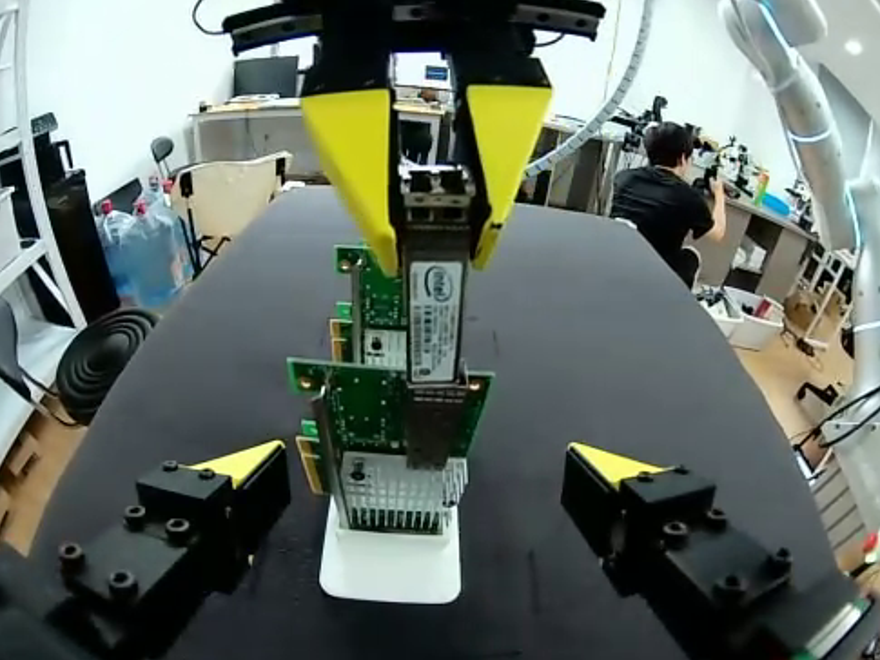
the white label located at (436, 281) width (real): 1.1 cm
the module located at (367, 436) z distance from camera: 13.5 cm
the white label located at (436, 281) to the module located at (367, 436) straight line: 7.8 cm
camera-to-white label located at (436, 281) distance: 8.2 cm
